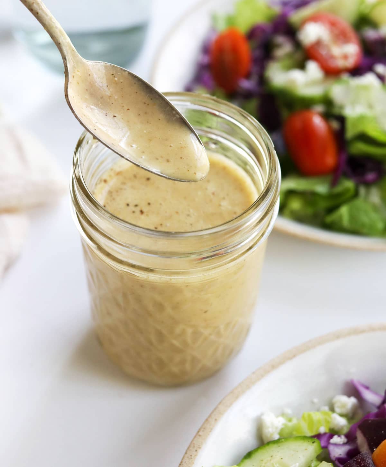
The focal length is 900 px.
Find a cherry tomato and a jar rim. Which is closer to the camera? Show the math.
Cherry tomato: at (230, 59), depth ≈ 43.1 cm
Jar rim: at (234, 222), depth ≈ 28.2 cm
Comparison: 28.2 < 43.1
Closer: jar rim
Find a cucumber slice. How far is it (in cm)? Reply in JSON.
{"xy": [295, 88], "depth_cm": 42.0}
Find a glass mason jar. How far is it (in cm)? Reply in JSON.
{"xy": [171, 270], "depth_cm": 28.7}
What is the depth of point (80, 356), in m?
0.336
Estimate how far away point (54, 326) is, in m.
0.343
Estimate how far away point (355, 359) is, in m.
0.317
